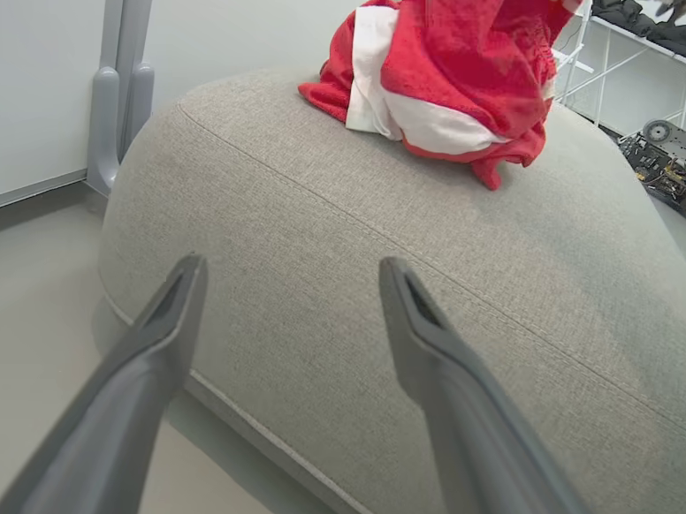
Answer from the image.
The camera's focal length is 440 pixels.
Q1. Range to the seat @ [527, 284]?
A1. 31 centimeters, roughly.

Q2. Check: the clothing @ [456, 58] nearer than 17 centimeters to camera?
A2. no

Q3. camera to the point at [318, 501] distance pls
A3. 48 centimeters.

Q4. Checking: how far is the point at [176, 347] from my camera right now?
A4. Estimated at 8 centimeters.

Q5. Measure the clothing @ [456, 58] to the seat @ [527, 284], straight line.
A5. About 17 centimeters.

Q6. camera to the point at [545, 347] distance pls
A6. The point at [545, 347] sits about 29 centimeters away.

